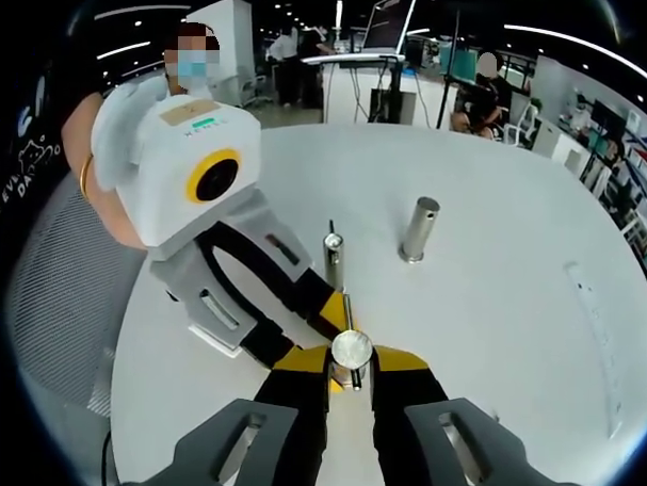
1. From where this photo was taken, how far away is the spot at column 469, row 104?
62.3 in.
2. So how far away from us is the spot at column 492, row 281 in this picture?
7.1 in.
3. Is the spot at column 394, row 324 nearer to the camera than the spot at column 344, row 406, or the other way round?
The spot at column 344, row 406.
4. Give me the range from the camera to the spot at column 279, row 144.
15.8 in.
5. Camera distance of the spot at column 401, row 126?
18.4 in.
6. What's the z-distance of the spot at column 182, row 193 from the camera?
2.9 in.
